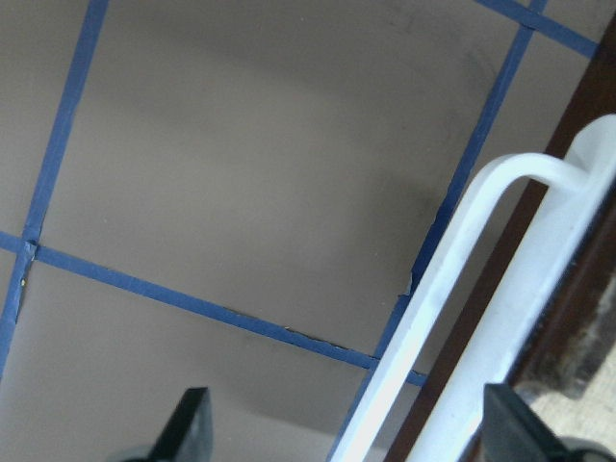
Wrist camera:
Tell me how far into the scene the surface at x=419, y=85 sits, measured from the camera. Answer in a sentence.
From the lens, the surface at x=419, y=85 is about 27.6 centimetres away.
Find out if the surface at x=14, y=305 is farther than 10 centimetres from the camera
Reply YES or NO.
YES
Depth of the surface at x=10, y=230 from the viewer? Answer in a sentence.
The picture puts the surface at x=10, y=230 at a depth of 27.2 centimetres.
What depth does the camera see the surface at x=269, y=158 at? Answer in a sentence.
The camera is separated from the surface at x=269, y=158 by 27.7 centimetres.
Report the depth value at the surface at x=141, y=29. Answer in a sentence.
From where the picture was taken, the surface at x=141, y=29 is about 25.5 centimetres away.
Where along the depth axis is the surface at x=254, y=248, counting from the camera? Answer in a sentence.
The distance from the camera to the surface at x=254, y=248 is 28.8 centimetres.
